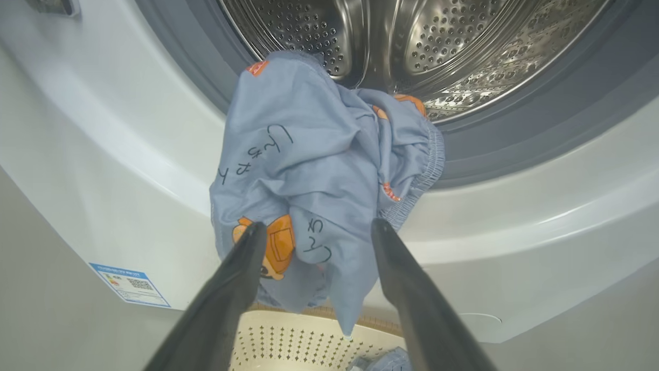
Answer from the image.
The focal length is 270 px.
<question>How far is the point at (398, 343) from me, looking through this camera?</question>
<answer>11.7 inches.</answer>
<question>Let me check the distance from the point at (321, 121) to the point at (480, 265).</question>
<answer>8.0 inches.</answer>
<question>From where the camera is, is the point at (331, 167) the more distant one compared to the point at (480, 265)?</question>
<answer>No.</answer>
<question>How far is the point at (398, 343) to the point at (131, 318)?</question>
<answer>14.2 inches.</answer>
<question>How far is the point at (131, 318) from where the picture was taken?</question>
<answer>14.4 inches.</answer>
